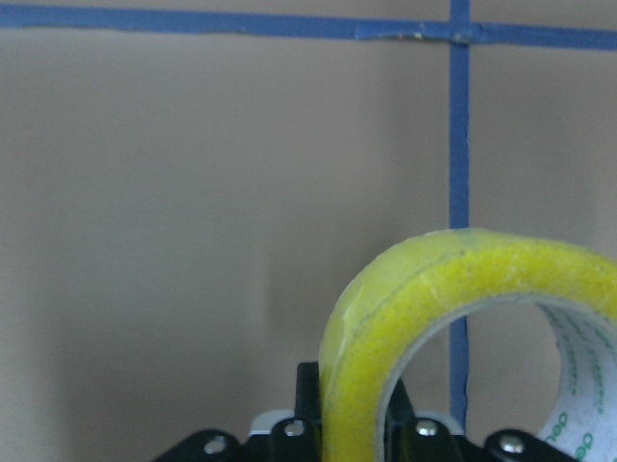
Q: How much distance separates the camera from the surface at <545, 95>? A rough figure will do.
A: 0.22 meters
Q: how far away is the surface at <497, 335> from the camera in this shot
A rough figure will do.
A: 0.22 meters
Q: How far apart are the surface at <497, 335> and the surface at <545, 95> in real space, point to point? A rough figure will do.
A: 0.12 meters
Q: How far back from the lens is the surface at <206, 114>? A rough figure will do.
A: 0.20 meters
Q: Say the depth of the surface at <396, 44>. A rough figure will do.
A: 0.21 meters
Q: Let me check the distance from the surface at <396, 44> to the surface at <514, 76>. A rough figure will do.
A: 0.06 meters
